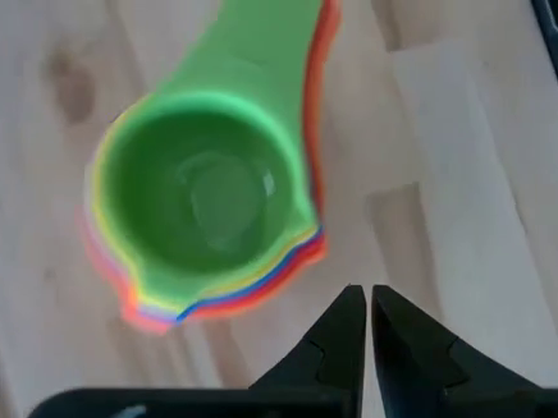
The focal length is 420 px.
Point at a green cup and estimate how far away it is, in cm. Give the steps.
Position in the image: (204, 209)
Edge pixels: (203, 297), (207, 31)
Size in pixels = sqrt((207 - 203)**2 + (297 - 31)**2) = 266 px
Real size ~ 9.2 cm
Depth = focal length * real size / size in pixels = 420 * 9.2 / 266 = 14.5 cm
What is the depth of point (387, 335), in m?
0.085
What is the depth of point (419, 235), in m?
0.219
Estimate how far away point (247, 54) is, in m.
0.145
